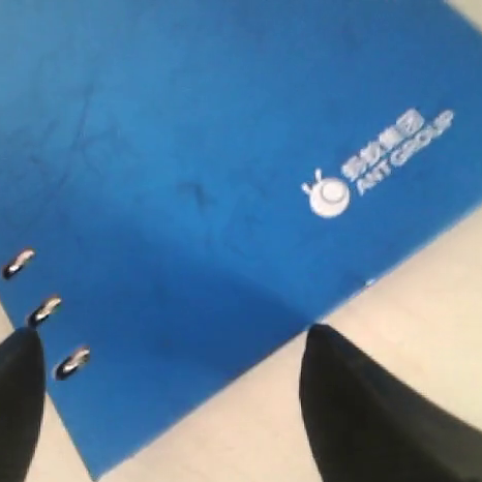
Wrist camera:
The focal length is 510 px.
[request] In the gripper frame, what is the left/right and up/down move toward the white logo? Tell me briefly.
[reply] Roughly 0.041 metres right and 0.033 metres up.
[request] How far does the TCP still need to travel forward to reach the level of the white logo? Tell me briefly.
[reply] Approximately 0.023 metres.
